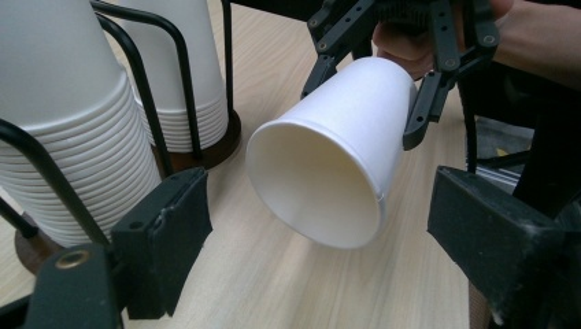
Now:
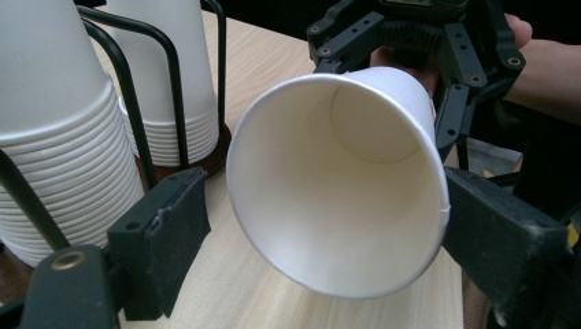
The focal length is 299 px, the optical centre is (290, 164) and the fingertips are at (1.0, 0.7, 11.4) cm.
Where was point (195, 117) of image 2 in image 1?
[205, 103]
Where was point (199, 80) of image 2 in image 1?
[207, 67]
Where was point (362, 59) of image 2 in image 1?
[361, 41]
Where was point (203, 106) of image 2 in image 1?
[212, 92]
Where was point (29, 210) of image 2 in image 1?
[61, 194]
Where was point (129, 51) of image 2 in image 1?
[140, 41]
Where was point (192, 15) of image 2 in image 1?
[197, 3]
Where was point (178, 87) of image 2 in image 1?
[188, 75]
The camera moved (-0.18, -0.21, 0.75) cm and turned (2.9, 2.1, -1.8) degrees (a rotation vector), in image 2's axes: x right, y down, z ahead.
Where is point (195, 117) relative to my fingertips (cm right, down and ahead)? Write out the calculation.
Match in image 1: (205, 103)
Lens distortion: small
Without the rotation = (205, 103) rotated by (-2.9, -2.1, 1.8) degrees = (196, 115)
Shift in y = 115 − 117 = -2 px, too small to triangulate
Estimated depth ≈ 22.7 cm
Right of the camera = (x − centre x) × depth / focal length = (195 − 290) × 22.7 / 299 = -7.2 cm
Down from the camera = (y − centre y) × depth / focal length = (117 − 164) × 22.7 / 299 = -3.6 cm
Offset = (right, down, depth) − fingertips = (-7.2, -3.6, 22.7) − (1.0, 0.7, 11.4) = (-8.2, -4.3, 11.3) cm
Between the fingers? no
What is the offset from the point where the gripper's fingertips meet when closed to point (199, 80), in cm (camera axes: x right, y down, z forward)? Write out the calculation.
Match in image 1: (207, 67)
Lens distortion: small
Without the rotation = (207, 67) rotated by (-2.9, -2.1, 1.8) degrees = (199, 80)
Shift in x = 199 − 199 = 0 px, too small to triangulate
Estimated depth ≈ 21.7 cm
Right of the camera = (x − centre x) × depth / focal length = (199 − 290) × 21.7 / 299 = -6.6 cm
Down from the camera = (y − centre y) × depth / focal length = (80 − 164) × 21.7 / 299 = -6.1 cm
Offset = (right, down, depth) − fingertips = (-6.6, -6.1, 21.7) − (1.0, 0.7, 11.4) = (-7.6, -6.8, 10.3) cm
Between the fingers? no
